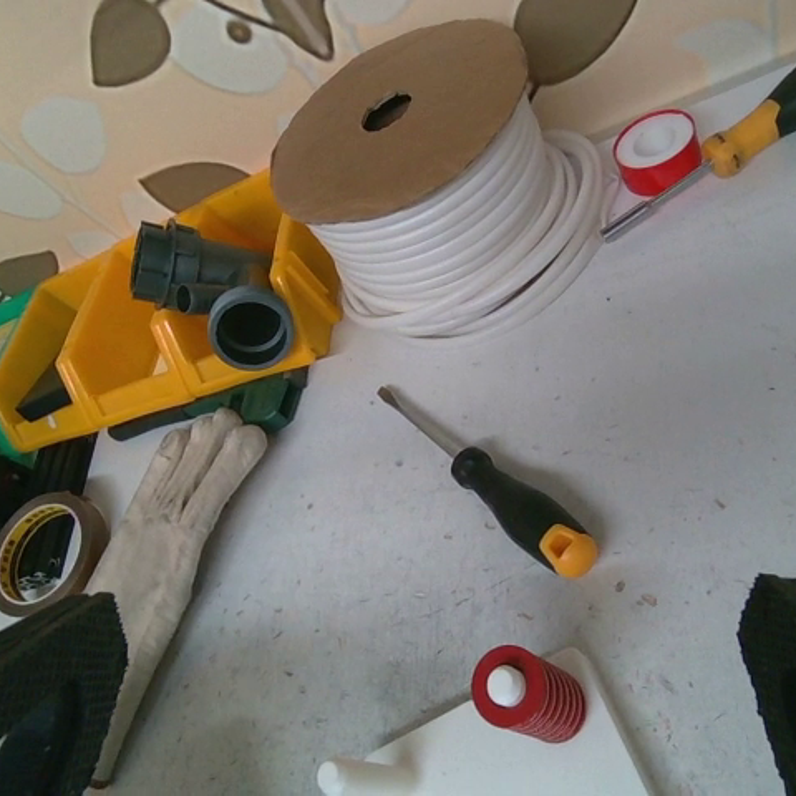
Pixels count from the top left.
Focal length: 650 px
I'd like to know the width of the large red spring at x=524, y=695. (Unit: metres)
0.027 metres.
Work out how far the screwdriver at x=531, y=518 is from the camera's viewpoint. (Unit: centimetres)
31.4 centimetres.
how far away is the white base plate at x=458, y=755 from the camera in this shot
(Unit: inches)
11.2 inches.
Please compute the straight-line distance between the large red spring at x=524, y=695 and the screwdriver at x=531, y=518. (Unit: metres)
0.095 metres.
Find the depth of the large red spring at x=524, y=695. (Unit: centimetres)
23.5 centimetres.
